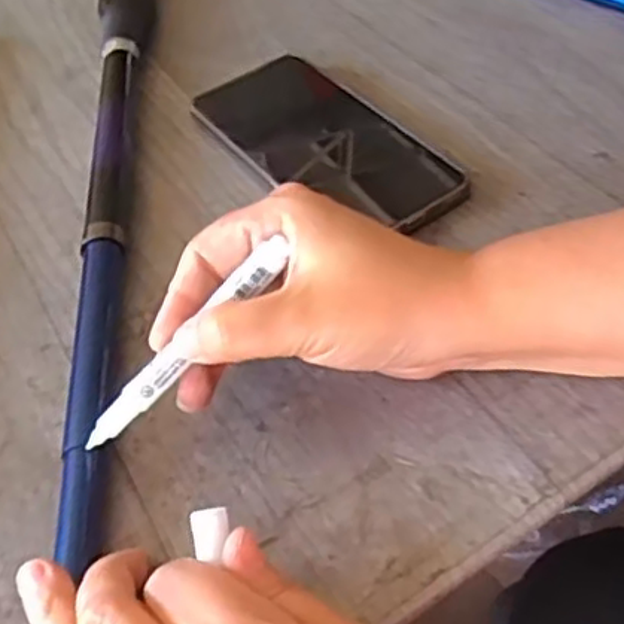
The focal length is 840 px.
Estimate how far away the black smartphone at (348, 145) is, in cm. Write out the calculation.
Edge pixels: (226, 81), (433, 224)
Actual size across the view ≈ 13.2 cm
Apparent size = √((433 − 226)² + (224 − 81)²) = 252 px
Depth = focal length × actual size ÷ apparent size = 840 × 13.2 ÷ 252 = 44.0 cm
